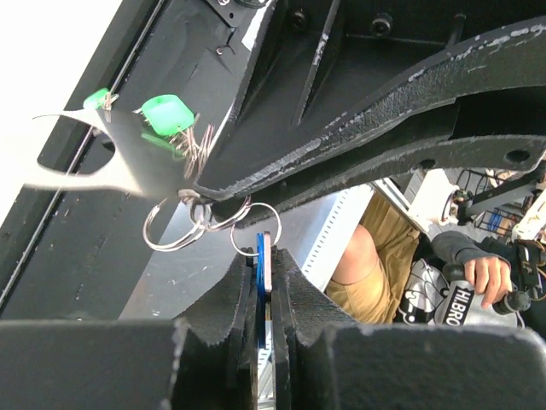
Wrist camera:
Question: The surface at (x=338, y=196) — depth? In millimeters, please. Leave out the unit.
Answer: 733

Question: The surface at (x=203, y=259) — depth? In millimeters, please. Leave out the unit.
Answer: 529

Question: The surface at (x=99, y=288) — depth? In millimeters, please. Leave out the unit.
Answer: 427

